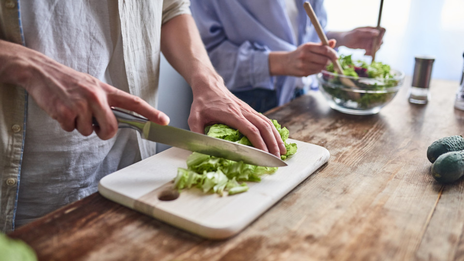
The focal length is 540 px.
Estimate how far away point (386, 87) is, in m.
1.263
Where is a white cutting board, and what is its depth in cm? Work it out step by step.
Location: (201, 204)
Opposite edges: (102, 195), (326, 160)
Size in the image = sqrt((326 - 102)^2 + (195 - 160)^2) = 227 px
Real size: about 34.7 cm
Depth = focal length * real size / size in the image = 540 * 34.7 / 227 = 82.5 cm
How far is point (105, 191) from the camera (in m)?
0.831
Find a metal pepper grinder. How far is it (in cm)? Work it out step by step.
Location: (421, 80)
Opposite edges: (417, 103), (425, 56)
Size in the image = sqrt((425 - 417)^2 + (103 - 56)^2) = 48 px
Real size: about 12.7 cm
Depth = focal length * real size / size in the image = 540 * 12.7 / 48 = 142.9 cm
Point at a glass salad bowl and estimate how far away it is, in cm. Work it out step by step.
Location: (359, 92)
Opposite edges: (322, 92), (399, 89)
Size in the image = sqrt((399 - 322)^2 + (92 - 89)^2) = 77 px
Real size: about 18.5 cm
Depth = focal length * real size / size in the image = 540 * 18.5 / 77 = 129.7 cm
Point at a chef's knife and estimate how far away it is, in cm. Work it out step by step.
Location: (196, 141)
Opposite edges: (93, 119), (286, 164)
Size in the image = sqrt((286 - 93)^2 + (164 - 119)^2) = 198 px
Real size: about 32.3 cm
Depth = focal length * real size / size in the image = 540 * 32.3 / 198 = 88.1 cm
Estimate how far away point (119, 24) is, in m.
1.000
